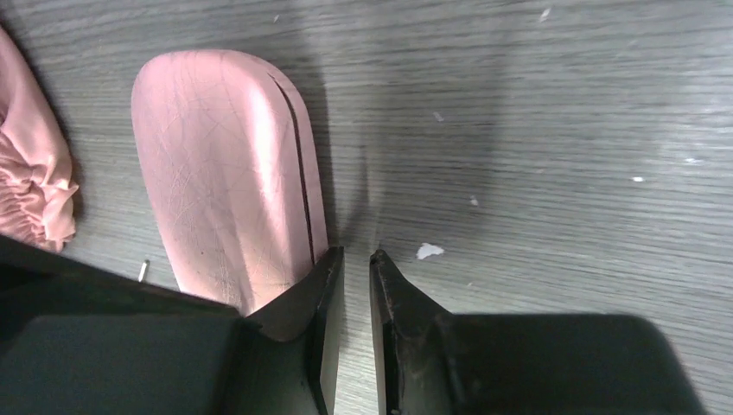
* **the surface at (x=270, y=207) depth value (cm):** 11.4
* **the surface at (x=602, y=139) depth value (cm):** 10.1
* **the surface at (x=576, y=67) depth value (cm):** 9.6
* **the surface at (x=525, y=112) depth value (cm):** 10.6
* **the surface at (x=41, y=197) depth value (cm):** 19.4
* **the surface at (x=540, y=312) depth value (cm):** 13.3
